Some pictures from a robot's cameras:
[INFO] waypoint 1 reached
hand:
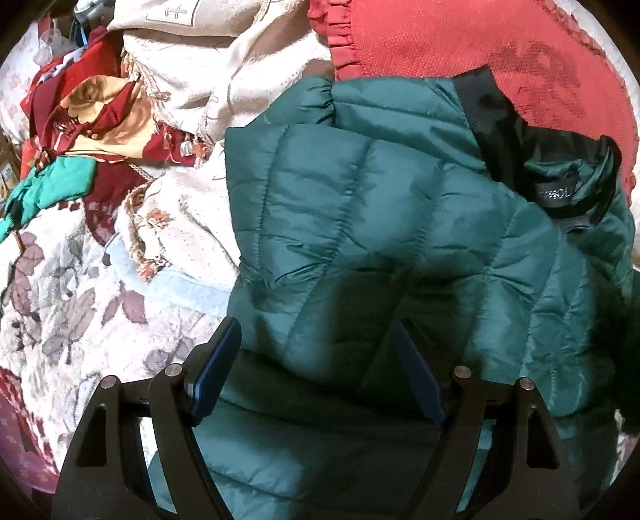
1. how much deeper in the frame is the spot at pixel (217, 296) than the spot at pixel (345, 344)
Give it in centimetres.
6.3 cm, approximately.
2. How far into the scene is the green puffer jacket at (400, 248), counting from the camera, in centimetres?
Somewhere near 13.6 cm.
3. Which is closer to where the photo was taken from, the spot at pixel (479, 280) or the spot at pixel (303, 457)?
Pretty sure it's the spot at pixel (303, 457).
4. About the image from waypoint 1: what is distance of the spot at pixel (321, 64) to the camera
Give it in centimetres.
Looks like 19.6 cm.
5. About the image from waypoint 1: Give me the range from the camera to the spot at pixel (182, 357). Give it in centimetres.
Estimated at 16.8 cm.
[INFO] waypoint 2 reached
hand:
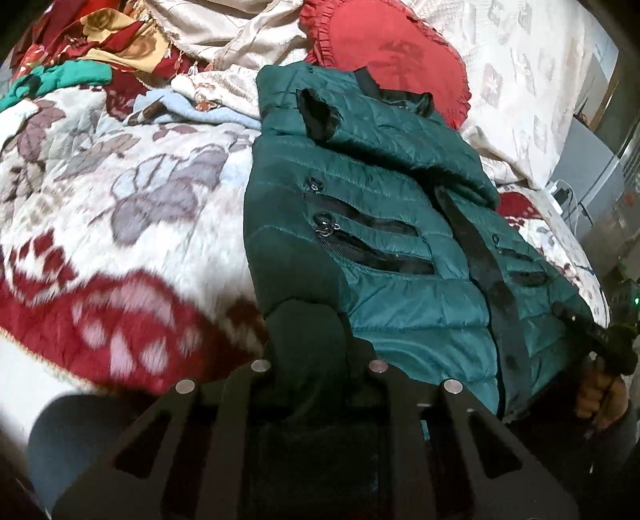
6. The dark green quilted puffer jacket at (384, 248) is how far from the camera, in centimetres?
It's about 17.7 cm away.
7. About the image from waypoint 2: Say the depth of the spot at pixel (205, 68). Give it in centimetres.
Approximately 34.9 cm.
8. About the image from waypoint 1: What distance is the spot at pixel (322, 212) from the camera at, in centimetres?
Somewhere near 14.4 cm.
